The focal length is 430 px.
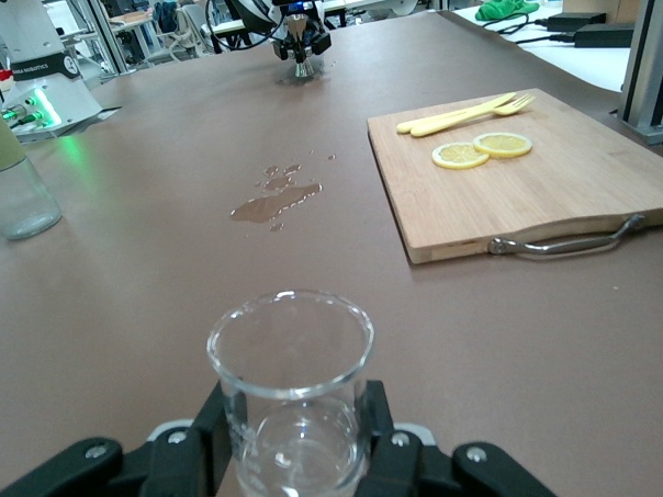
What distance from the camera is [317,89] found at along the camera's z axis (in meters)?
0.849

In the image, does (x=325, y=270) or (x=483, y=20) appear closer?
(x=325, y=270)

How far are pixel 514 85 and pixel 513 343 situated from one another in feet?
1.751

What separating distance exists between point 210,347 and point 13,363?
11.09 inches

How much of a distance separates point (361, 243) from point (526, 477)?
283 millimetres

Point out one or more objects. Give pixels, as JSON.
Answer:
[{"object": "beaker", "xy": [292, 395]}]

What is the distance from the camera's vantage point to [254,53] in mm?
1408

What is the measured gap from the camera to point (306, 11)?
1.038m

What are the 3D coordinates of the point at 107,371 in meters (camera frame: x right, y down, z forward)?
(-0.160, 0.088, 0.300)

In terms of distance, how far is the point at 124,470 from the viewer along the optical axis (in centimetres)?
10.8

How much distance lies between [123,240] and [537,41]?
0.850m

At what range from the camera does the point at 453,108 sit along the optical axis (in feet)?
1.852

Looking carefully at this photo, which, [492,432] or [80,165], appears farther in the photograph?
[80,165]

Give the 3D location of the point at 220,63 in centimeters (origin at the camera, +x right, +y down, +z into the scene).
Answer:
(-36.0, -59.9, 136.4)

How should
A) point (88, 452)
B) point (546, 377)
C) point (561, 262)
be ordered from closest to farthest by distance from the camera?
point (88, 452), point (546, 377), point (561, 262)

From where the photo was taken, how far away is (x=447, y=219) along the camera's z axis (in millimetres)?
349

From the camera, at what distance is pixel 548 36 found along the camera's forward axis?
830 mm

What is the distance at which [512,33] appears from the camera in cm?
97.4
